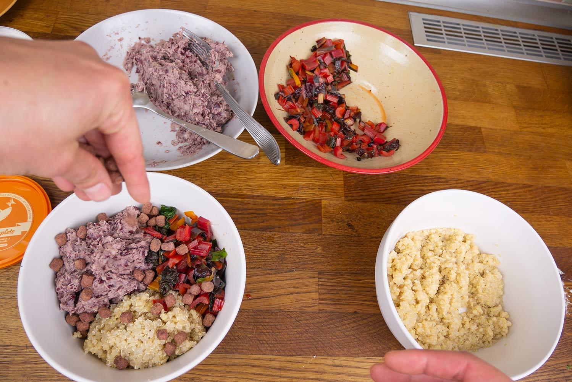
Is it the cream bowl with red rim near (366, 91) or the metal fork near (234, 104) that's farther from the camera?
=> cream bowl with red rim
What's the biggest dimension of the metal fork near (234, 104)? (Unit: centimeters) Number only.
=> 17.0
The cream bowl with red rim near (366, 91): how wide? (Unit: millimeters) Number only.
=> 234
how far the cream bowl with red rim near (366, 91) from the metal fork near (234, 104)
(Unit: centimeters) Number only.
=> 18.7
